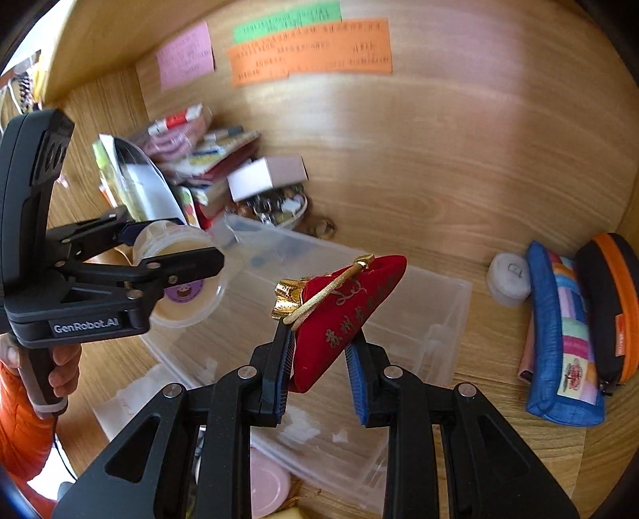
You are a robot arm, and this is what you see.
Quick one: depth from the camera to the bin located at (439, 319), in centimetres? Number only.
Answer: 20
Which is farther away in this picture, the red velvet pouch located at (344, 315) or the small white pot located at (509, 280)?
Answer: small white pot
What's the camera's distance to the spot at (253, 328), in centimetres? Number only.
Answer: 25
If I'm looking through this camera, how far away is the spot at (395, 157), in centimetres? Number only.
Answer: 25
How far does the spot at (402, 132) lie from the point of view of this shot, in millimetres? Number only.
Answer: 223
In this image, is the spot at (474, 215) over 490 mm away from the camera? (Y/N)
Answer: N
